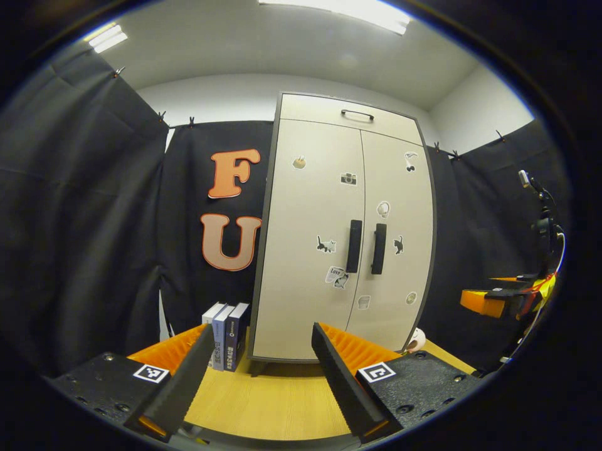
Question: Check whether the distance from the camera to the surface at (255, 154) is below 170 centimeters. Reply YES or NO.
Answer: YES.

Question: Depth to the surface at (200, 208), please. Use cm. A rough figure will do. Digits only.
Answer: 97

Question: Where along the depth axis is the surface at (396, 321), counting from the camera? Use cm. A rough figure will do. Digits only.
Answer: 48

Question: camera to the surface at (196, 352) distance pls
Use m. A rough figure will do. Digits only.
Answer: 0.09

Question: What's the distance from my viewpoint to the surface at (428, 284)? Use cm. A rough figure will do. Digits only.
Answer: 49

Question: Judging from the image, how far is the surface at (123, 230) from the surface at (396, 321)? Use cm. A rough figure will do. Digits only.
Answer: 110

